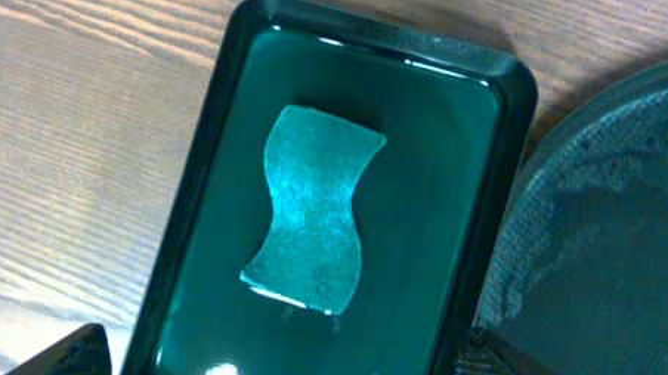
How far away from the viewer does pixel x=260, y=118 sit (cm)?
I'd estimate 31.9 centimetres.
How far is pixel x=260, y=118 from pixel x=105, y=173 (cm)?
It comes to 11.4 centimetres.
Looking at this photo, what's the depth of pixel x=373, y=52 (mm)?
Its depth is about 322 millimetres.
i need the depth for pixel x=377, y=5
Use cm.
Somewhere near 33.1 centimetres.
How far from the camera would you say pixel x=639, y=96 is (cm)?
32.6 centimetres.
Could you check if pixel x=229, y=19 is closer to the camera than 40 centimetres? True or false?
True.
